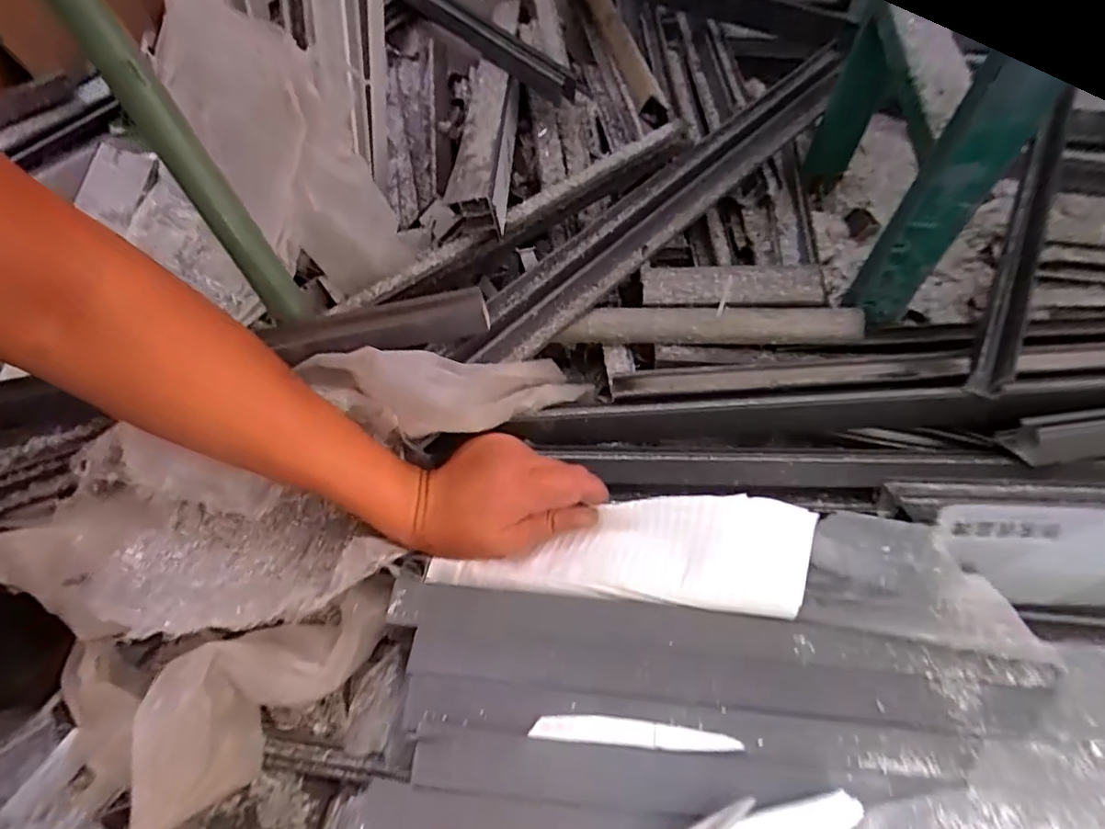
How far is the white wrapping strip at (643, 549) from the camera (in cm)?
37.4
